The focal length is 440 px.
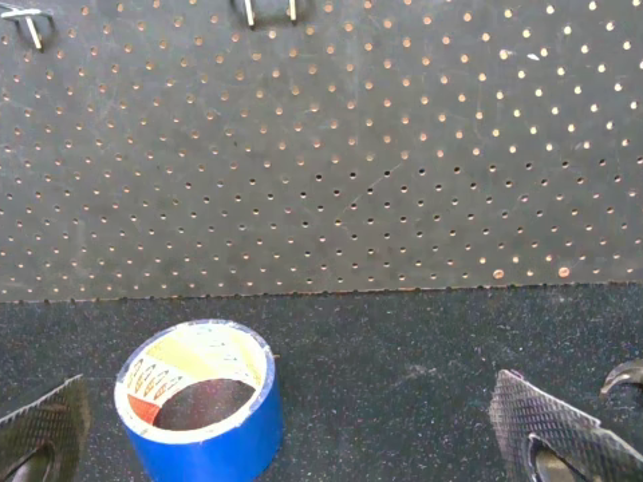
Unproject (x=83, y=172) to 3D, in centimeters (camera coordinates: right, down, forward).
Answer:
(-19.1, -5.5, 33.8)

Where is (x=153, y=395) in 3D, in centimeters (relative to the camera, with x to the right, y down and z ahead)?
(-10.3, 9.5, 26.0)

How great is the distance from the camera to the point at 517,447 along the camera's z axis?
0.300 ft

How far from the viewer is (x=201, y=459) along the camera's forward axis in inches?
8.28

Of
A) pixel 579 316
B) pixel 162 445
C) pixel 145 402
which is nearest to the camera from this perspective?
pixel 162 445

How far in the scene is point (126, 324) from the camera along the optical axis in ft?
1.173

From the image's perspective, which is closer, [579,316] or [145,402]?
[145,402]

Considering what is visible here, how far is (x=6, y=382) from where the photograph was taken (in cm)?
30.6

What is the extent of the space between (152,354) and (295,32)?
8.91 inches

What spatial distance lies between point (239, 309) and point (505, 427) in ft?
0.962

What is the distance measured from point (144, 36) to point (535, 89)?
0.884 ft

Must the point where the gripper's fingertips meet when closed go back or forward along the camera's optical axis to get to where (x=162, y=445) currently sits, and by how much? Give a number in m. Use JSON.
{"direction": "forward", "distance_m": 0.108}

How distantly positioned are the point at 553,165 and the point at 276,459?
274 millimetres

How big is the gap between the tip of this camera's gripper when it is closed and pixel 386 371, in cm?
21.5

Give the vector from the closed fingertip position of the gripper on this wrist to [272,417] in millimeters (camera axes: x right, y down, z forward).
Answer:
(-21, 66, 141)

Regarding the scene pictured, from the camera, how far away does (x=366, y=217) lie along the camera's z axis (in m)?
0.347

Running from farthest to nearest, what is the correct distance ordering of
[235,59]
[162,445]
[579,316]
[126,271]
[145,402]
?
1. [126,271]
2. [579,316]
3. [235,59]
4. [145,402]
5. [162,445]

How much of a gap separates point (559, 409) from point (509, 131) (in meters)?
0.272

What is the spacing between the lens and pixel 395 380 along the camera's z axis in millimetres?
292

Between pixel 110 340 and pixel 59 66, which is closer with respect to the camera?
pixel 59 66

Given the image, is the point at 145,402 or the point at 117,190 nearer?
the point at 145,402

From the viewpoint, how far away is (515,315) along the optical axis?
1.119ft

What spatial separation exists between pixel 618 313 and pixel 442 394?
158mm

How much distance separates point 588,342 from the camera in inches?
12.29

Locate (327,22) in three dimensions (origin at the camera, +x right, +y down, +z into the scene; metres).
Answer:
(0.003, -0.144, 0.290)

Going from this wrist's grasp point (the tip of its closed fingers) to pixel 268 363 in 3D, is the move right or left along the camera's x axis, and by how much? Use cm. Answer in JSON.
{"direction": "left", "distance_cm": 2.3}

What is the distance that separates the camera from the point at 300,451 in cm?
24.9
